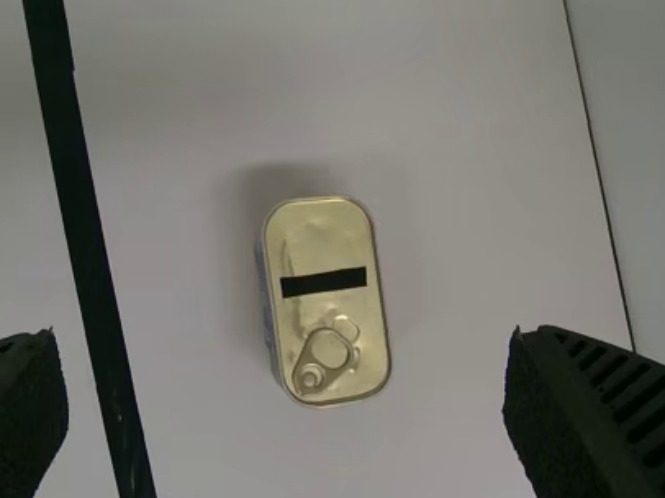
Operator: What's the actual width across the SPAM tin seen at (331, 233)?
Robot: 0.058 metres
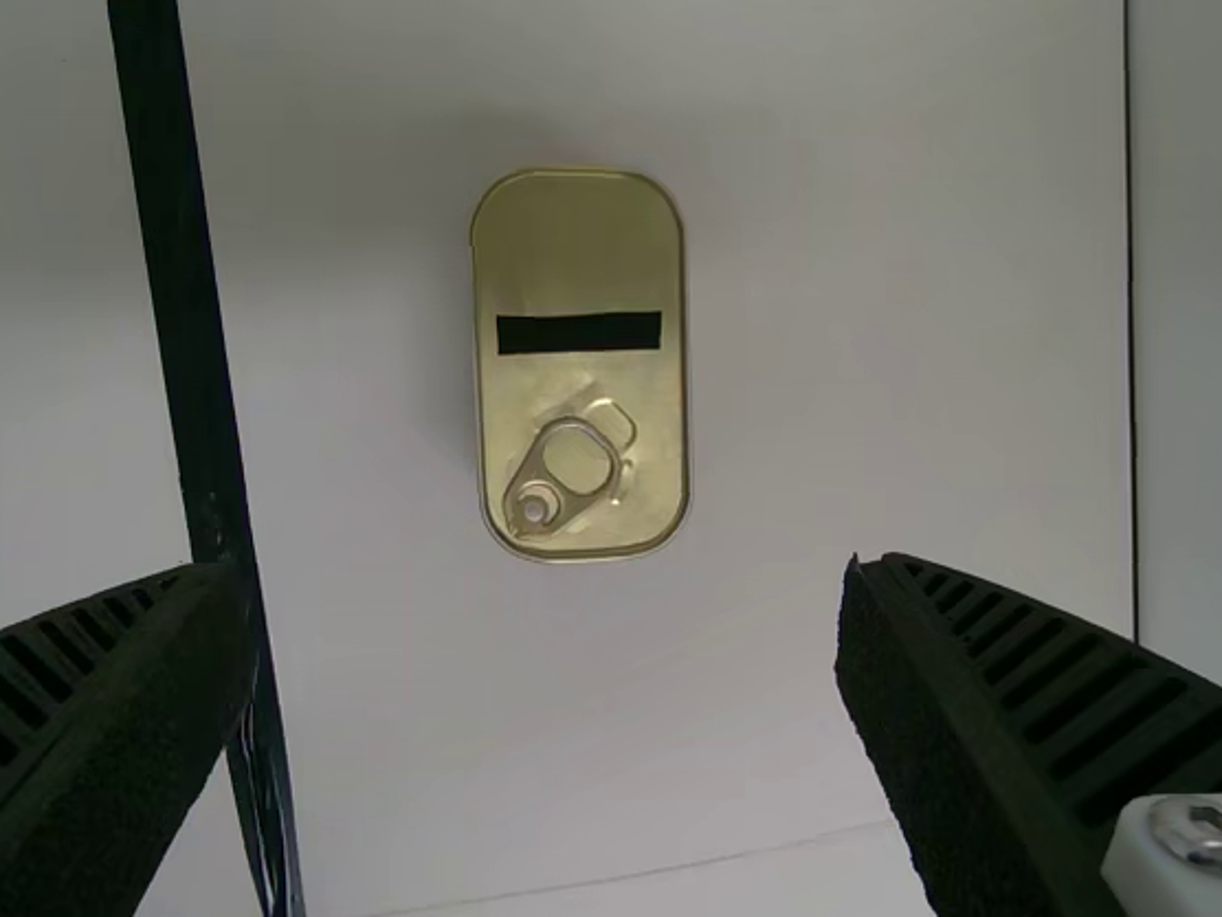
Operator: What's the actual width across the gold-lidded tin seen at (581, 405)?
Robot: 0.056 metres
